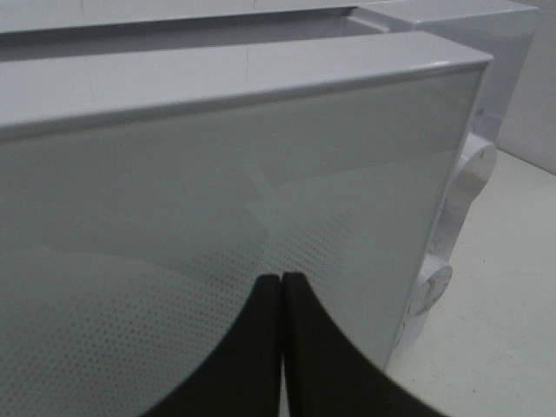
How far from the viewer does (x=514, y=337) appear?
0.360 m

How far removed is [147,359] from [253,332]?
0.182 feet

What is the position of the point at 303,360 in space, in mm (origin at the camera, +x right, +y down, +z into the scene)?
(5, 31, 77)

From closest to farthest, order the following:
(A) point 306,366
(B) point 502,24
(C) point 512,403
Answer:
1. (A) point 306,366
2. (B) point 502,24
3. (C) point 512,403

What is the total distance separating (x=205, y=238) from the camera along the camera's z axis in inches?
4.62

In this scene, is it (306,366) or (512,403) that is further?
(512,403)

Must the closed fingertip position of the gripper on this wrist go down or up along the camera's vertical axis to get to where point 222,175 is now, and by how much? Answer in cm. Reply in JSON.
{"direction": "up", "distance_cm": 3.5}

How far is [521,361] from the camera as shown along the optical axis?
0.341 m

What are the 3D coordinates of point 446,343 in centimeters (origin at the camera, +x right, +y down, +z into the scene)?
(13.8, 12.5, 35.1)

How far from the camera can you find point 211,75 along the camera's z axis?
108mm

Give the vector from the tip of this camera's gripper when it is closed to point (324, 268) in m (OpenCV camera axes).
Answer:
(0.017, -0.004, 0.031)

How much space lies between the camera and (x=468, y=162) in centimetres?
18.7

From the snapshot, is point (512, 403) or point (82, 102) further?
point (512, 403)

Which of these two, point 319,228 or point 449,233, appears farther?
point 449,233

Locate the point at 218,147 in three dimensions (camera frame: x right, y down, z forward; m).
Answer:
(-0.014, -0.011, 0.107)

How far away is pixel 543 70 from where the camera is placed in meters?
0.578

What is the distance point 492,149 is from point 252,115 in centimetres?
13.5

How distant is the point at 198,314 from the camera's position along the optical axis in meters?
0.129

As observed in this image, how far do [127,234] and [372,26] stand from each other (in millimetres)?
116

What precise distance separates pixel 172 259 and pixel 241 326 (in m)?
0.034

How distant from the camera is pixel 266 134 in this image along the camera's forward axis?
4.39 inches

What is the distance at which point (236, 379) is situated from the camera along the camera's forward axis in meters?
0.071

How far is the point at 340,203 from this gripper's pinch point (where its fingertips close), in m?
0.039

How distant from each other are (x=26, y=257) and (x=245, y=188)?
53mm

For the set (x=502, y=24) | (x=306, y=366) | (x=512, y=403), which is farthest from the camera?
(x=512, y=403)

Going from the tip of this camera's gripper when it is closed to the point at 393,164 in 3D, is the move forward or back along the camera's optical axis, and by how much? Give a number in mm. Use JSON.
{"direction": "forward", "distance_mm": 23}

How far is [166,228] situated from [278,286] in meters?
0.032
